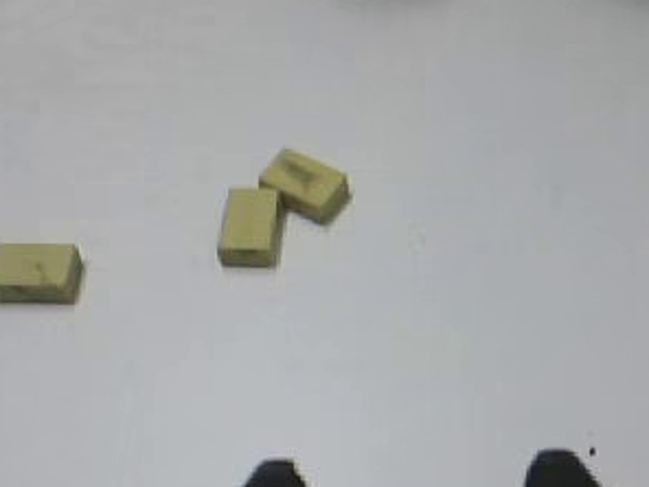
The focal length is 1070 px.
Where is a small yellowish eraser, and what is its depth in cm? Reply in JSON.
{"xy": [42, 273], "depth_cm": 39.2}
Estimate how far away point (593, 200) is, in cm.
42.1
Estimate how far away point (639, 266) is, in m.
0.402
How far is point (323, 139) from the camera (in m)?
0.443
